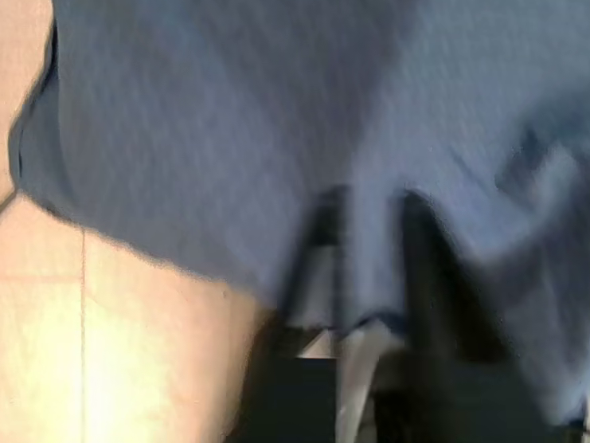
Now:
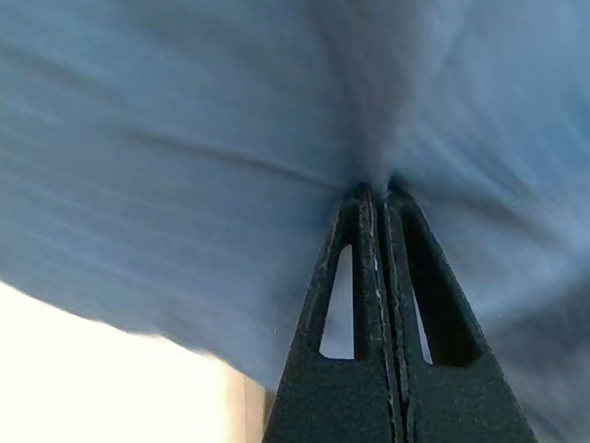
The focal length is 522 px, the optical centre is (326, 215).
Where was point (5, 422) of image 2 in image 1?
[5, 375]
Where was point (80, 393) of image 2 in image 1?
[77, 354]
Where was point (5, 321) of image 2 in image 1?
[15, 280]
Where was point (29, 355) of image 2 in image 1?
[34, 314]
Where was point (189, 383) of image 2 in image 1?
[178, 354]
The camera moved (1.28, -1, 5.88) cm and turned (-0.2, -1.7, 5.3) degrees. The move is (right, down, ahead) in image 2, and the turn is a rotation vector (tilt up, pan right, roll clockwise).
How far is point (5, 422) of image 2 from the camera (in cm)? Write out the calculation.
Match in image 1: (5, 375)
Lens distortion: small
Without the rotation = (5, 375) rotated by (0.2, 1.7, -5.3) degrees = (42, 398)
Parallax in x = 42 - 5 = 37 px
Pixels from centre = 42 - 326 = -284 px
Depth = (focal length * move right - pixels from centre * move ahead) / parallax = (522 * 1.28 - (-284) * 5.88) / 37 = (668.16 - (-1669.92)) / 37 = 2338.08 / 37 = 63.2 cm
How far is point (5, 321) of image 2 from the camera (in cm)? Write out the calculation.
Match in image 1: (15, 280)
Lens distortion: small
Without the rotation = (15, 280) rotated by (0.2, 1.7, -5.3) degrees = (43, 304)
Parallax in x = 43 - 5 = 38 px
Pixels from centre = 43 - 326 = -283 px
Depth = (focal length * move right - pixels from centre * move ahead) / parallax = (522 * 1.28 - (-283) * 5.88) / 38 = (668.16 - (-1664.04)) / 38 = 2332.2 / 38 = 61.4 cm
